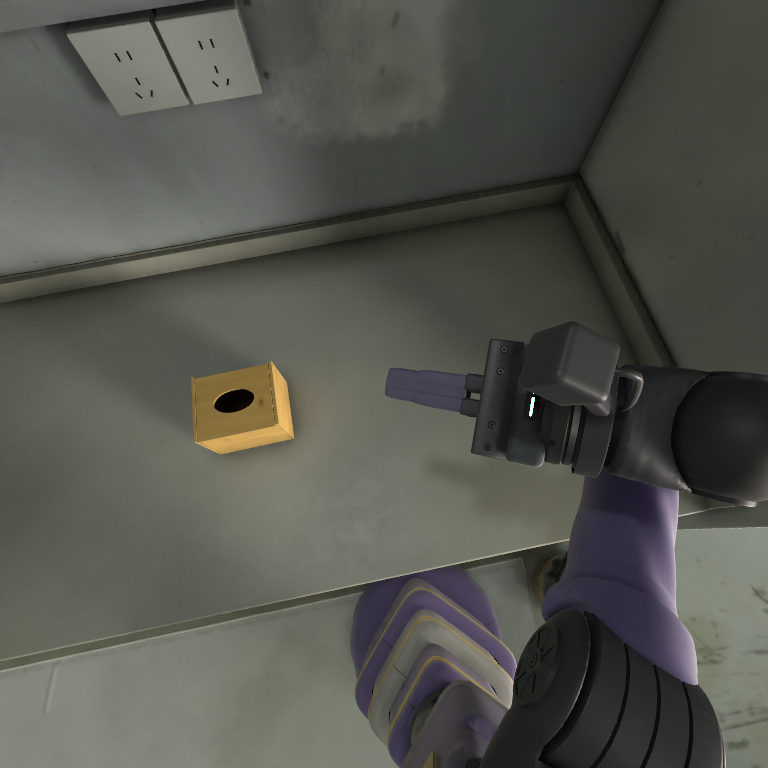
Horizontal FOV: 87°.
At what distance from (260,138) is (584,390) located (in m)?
0.623

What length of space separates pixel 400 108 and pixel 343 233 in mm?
238

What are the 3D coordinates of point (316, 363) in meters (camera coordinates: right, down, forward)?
(-0.117, -0.035, 0.692)

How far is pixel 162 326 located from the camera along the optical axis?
73.0 centimetres

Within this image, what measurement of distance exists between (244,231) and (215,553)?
550 mm

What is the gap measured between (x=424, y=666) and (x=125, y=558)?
0.476 meters

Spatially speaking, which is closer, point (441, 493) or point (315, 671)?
point (441, 493)

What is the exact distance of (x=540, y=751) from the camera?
0.720 feet

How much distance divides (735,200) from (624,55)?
28.0 centimetres

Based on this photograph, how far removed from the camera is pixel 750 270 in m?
0.474

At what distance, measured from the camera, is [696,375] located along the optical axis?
0.670 ft

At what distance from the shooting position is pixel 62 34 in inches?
17.09

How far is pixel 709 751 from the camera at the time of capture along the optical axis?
8.10 inches

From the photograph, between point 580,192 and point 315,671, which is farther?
point 315,671

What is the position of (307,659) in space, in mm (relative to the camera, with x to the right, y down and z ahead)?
(-238, 858, 1246)

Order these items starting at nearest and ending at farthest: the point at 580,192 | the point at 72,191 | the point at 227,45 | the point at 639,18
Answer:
the point at 227,45
the point at 639,18
the point at 72,191
the point at 580,192

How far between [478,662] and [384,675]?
0.547 feet

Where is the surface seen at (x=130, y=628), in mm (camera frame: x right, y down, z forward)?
(-353, 340, 557)

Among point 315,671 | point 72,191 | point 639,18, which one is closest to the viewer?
point 639,18

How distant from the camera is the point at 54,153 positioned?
546 millimetres

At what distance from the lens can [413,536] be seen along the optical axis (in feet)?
1.925

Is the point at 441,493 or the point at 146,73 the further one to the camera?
the point at 441,493

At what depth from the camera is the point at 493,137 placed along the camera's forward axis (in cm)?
65.5
